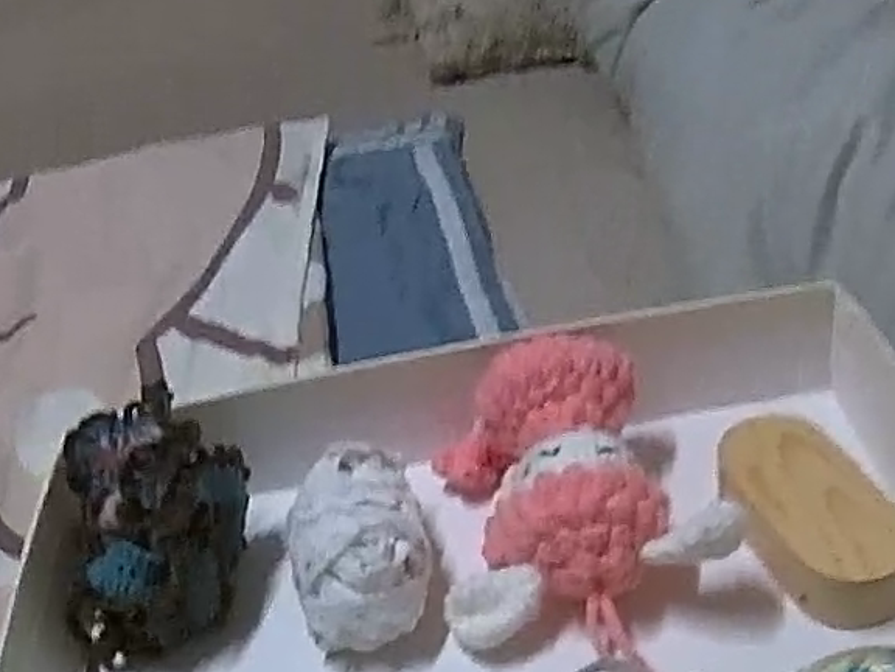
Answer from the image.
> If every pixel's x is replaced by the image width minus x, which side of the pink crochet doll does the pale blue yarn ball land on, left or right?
right
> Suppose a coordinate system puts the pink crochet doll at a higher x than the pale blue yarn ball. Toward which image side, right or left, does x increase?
right
